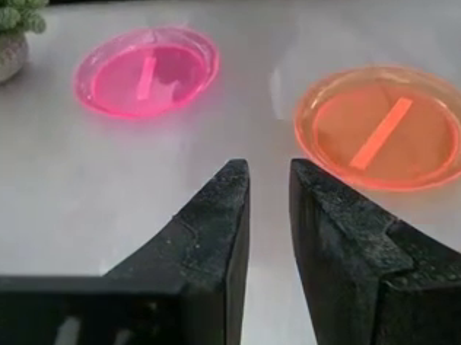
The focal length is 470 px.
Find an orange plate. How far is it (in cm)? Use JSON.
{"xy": [388, 124], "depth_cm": 42.7}
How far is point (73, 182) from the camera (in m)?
0.418
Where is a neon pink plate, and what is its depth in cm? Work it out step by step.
Pixel: (148, 72)
Edges: (77, 92), (217, 54)
Size in the image = √((217 - 77)² + (92 - 54)²) = 145 px
Actual size ≈ 15.9 cm
Depth = focal length · actual size / size in the image = 470 · 15.9 / 145 = 51.5 cm
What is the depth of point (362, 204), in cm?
8.1
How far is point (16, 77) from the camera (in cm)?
55.0
